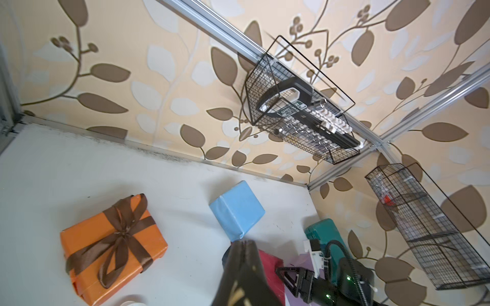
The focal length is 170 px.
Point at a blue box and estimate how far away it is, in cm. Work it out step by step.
Pixel: (237, 208)
Endpoints: (220, 223), (257, 199)
Size in the image = √((257 - 220)² + (223 - 199)²) = 44 px
Real size ≈ 14.5 cm
Distance = focal length × real size / size in the image = 170 × 14.5 / 44 = 56.0 cm
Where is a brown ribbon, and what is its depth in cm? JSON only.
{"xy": [128, 224], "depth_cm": 35.4}
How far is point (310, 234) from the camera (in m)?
0.74
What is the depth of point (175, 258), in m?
0.44
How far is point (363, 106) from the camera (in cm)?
62.9
